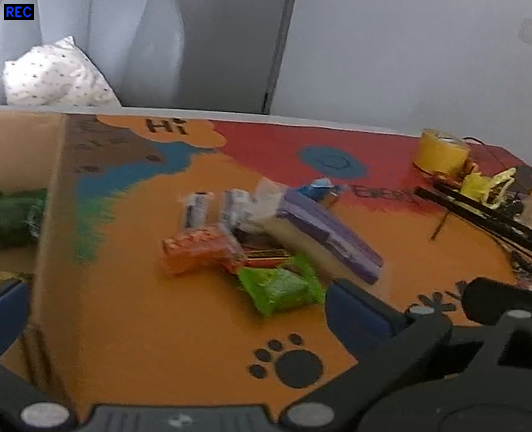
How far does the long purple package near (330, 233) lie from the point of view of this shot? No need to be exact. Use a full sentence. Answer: The long purple package near (330, 233) lies at roughly 0.37m from the camera.
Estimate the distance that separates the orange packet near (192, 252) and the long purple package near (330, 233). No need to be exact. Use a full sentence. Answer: The long purple package near (330, 233) lies at a distance from the orange packet near (192, 252) of about 0.11m.
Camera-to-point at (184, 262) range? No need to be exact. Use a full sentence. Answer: The range from the camera to the point at (184, 262) is 0.34m.
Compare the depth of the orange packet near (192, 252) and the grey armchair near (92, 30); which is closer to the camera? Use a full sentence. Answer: Between the orange packet near (192, 252) and the grey armchair near (92, 30), the one more in the foreground is the orange packet.
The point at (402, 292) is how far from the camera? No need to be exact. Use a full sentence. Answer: From where the picture was taken, the point at (402, 292) is about 0.40m away.
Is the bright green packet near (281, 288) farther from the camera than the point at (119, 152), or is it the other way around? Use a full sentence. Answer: Out of the bright green packet near (281, 288) and the point at (119, 152), the one further from the camera is the point at (119, 152).
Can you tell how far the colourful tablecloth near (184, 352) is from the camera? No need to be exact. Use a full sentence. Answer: In this image, the depth of the colourful tablecloth near (184, 352) is roughly 0.29m.
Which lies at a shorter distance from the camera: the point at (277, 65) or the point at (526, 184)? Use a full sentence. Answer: In the depth comparison of the point at (277, 65) and the point at (526, 184), the closer one is the point at (526, 184).
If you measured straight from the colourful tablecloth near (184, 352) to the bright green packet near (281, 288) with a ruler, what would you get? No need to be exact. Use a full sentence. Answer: The distance from the colourful tablecloth near (184, 352) to the bright green packet near (281, 288) is 0.09m.
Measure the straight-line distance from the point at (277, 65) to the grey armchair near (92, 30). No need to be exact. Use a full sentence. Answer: A string stretched from the point at (277, 65) to the grey armchair near (92, 30) would measure 1.32m.
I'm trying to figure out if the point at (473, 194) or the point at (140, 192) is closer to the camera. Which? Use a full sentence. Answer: Comparing the point at (473, 194) and the point at (140, 192), the smaller distance from the camera belongs to the point at (140, 192).
